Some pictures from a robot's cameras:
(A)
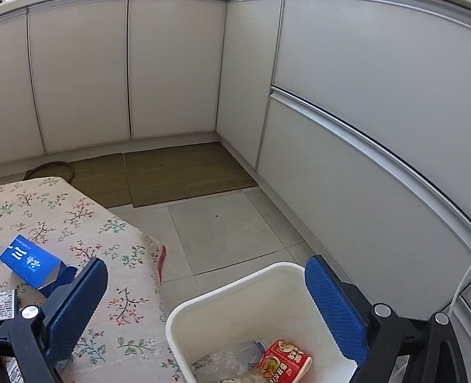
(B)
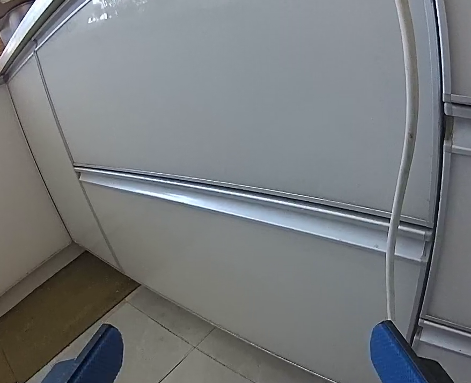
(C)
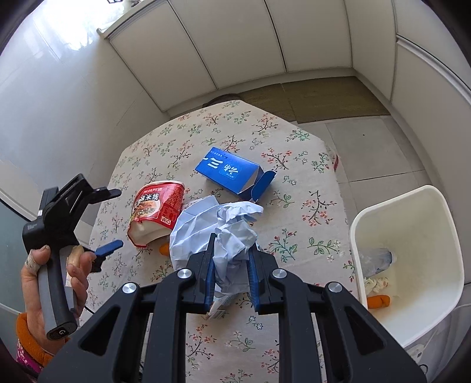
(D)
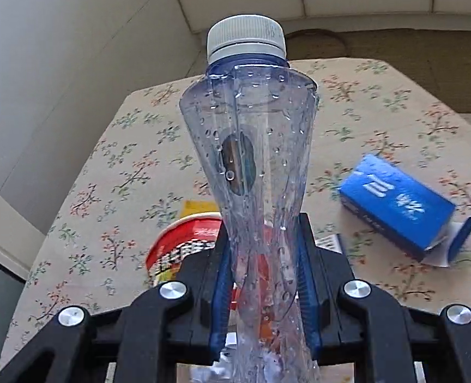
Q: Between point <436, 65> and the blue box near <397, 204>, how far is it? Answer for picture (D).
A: about 72.1 cm
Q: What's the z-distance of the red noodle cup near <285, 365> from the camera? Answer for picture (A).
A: about 34.7 cm
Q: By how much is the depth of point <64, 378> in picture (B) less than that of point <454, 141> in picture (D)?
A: 27.0 cm
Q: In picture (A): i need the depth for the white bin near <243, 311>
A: about 36.8 cm
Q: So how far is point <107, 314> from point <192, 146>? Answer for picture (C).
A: about 39.1 cm
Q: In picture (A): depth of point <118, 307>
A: about 25.8 cm
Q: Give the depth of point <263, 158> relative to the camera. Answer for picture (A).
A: about 84.2 cm
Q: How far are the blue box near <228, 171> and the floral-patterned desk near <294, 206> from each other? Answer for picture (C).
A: about 11.0 cm
